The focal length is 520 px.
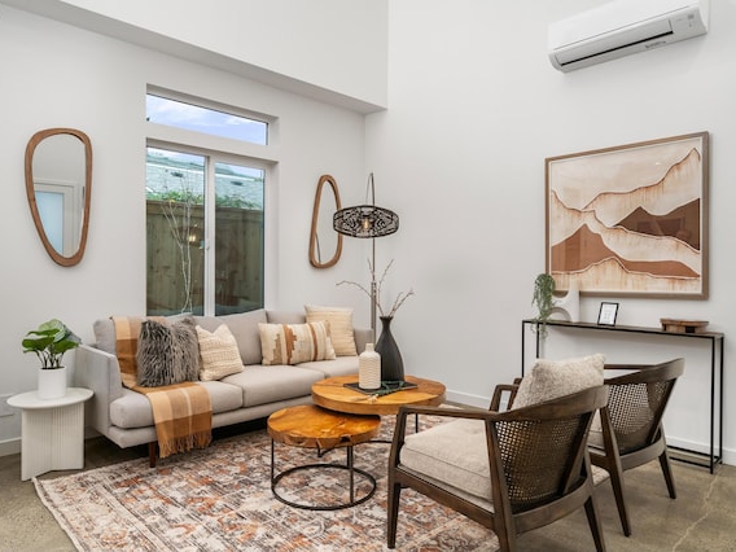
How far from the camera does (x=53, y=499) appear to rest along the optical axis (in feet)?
8.81

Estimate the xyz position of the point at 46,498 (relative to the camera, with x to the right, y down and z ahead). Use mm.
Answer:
(-1697, 1171, 2698)

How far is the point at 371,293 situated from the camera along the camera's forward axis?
220 inches

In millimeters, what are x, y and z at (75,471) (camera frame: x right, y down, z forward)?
(-1761, 1176, 3091)

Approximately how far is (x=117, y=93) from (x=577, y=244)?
12.1 ft

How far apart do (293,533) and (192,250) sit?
8.91ft

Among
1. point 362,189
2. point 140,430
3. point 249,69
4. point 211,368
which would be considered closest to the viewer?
point 140,430

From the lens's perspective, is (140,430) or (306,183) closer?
(140,430)

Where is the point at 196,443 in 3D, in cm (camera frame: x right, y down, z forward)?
(-108, 106, 325)

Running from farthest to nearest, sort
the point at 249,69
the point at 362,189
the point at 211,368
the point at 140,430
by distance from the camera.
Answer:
1. the point at 362,189
2. the point at 249,69
3. the point at 211,368
4. the point at 140,430

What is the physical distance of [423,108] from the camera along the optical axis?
514 centimetres

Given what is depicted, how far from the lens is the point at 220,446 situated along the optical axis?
3.56m

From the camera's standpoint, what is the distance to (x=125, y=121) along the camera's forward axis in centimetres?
390

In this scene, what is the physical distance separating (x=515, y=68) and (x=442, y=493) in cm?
369

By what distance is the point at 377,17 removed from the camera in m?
5.37

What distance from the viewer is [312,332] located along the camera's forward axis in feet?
14.3

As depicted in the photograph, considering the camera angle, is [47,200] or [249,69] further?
[249,69]

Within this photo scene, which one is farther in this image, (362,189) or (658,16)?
(362,189)

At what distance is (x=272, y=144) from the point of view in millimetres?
4947

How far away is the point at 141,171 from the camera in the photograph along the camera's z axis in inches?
157

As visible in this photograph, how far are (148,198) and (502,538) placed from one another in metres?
3.55

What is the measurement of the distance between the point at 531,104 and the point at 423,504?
330 centimetres

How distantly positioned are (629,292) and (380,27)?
3579mm
